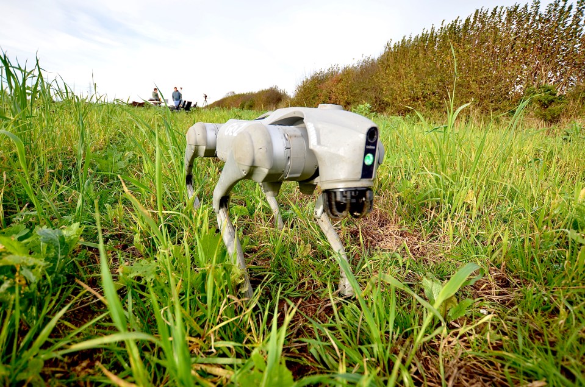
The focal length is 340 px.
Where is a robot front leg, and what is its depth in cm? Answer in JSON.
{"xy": [223, 216], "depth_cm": 96.5}
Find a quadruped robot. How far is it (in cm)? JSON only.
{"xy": [293, 159], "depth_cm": 76.9}
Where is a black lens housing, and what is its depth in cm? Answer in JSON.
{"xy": [348, 202], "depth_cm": 73.2}
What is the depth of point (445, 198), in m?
1.34
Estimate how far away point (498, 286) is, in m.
1.00
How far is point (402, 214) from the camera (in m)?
1.35
